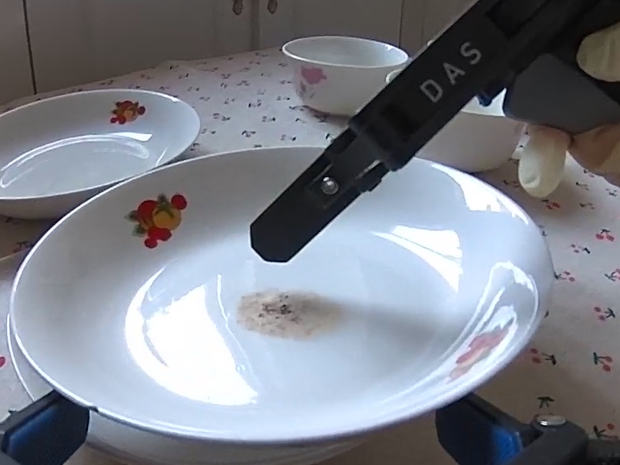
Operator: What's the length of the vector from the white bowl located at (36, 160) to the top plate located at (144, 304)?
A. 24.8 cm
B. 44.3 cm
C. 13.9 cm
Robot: A
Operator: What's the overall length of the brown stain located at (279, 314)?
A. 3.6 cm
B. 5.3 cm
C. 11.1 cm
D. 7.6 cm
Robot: A
